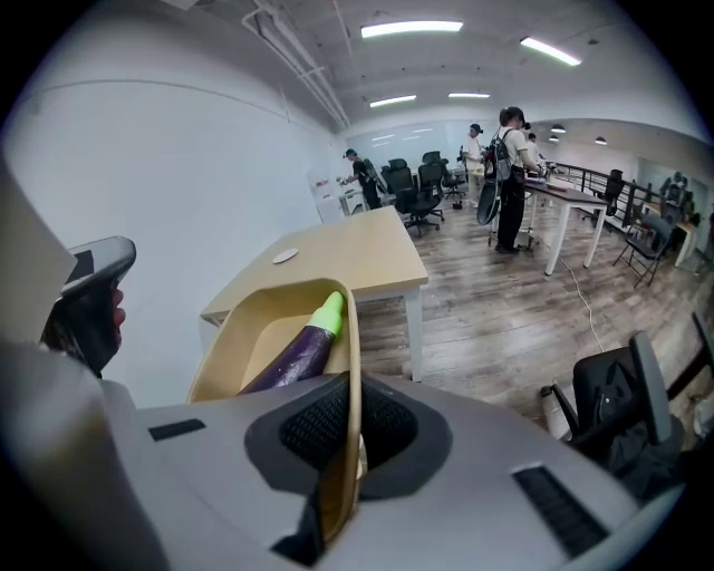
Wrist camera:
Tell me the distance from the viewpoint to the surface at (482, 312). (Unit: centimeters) 104.0 cm
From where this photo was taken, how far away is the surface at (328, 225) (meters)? 1.150 m
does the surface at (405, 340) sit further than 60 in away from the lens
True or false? false
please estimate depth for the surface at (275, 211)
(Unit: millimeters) 1323 mm
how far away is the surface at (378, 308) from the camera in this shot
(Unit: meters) 1.386 m
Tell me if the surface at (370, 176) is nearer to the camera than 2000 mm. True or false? false
